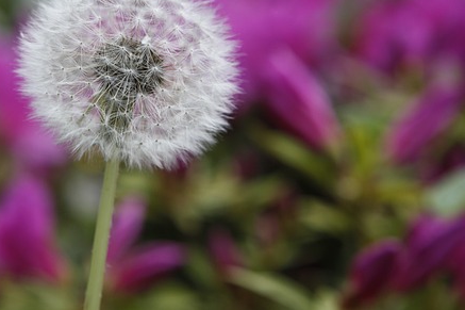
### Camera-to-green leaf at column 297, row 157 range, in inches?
It's about 16.4 in away.

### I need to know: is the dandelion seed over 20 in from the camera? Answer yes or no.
no

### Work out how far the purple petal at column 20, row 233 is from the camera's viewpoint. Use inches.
Its depth is about 15.1 in.

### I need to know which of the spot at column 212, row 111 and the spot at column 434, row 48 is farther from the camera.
The spot at column 434, row 48 is further away.

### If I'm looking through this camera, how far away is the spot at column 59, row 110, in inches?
Close to 10.5 in.

